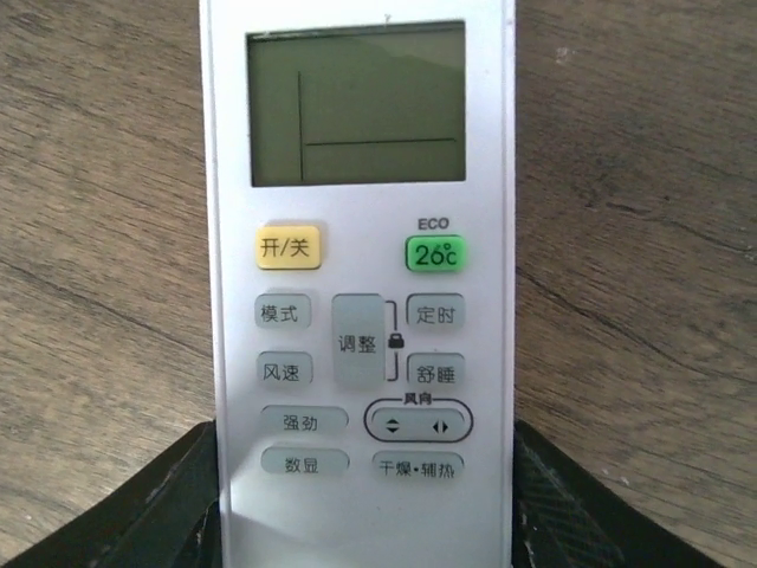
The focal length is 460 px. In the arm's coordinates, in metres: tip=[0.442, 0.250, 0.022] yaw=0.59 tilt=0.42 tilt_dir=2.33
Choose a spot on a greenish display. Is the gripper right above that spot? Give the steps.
Greenish display: at (353, 105)
Going straight down, the gripper lands at: (383, 450)
Offset right in the image ≈ -0.004 m
Offset up in the image ≈ 0.065 m
Image right, in the arm's axes = (cos(yaw), sin(yaw)) = (cos(0.59), sin(0.59)) = (0.831, 0.556)
Image up, in the arm's axes = (-sin(yaw), cos(yaw)) = (-0.556, 0.831)
Move = offset right × image right + offset up × image up = -0.004 × (0.831, 0.556) + 0.065 × (-0.556, 0.831) = (-0.039, 0.052) m
New position = tip + move = (0.442, 0.250) + (-0.039, 0.052) = (0.403, 0.302) m
Length of the move = √((-0.039)² + 0.052²) = 0.065 m
Lined up (within 0.02 m)? 0.065 ≥ 0.02, so no
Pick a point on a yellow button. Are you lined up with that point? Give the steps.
Yellow button: at (285, 247)
Going straight down, the gripper lands at: (383, 450)
Offset right in the image ≈ -0.016 m
Offset up in the image ≈ 0.041 m
Image right, in the arm's axes = (cos(yaw), sin(yaw)) = (cos(0.59), sin(0.59)) = (0.831, 0.556)
Image up, in the arm's axes = (-sin(yaw), cos(yaw)) = (-0.556, 0.831)
Move = offset right × image right + offset up × image up = -0.016 × (0.831, 0.556) + 0.041 × (-0.556, 0.831) = (-0.036, 0.025) m
New position = tip + move = (0.442, 0.250) + (-0.036, 0.025) = (0.406, 0.275) m
Length of the move = √((-0.036)² + 0.025²) = 0.044 m
Lined up (within 0.02 m)? 0.044 ≥ 0.02, so no
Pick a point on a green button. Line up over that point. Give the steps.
Green button: at (440, 253)
Going straight down, the gripper lands at: (383, 450)
Offset right in the image ≈ 0.011 m
Offset up in the image ≈ 0.040 m
Image right, in the arm's axes = (cos(yaw), sin(yaw)) = (cos(0.59), sin(0.59)) = (0.831, 0.556)
Image up, in the arm's axes = (-sin(yaw), cos(yaw)) = (-0.556, 0.831)
Move = offset right × image right + offset up × image up = 0.011 × (0.831, 0.556) + 0.040 × (-0.556, 0.831) = (-0.013, 0.039) m
New position = tip + move = (0.442, 0.250) + (-0.013, 0.039) = (0.429, 0.289) m
Length of the move = √((-0.013)² + 0.039²) = 0.041 m
Lined up already (within 0.02 m)? 0.041 ≥ 0.02, so no
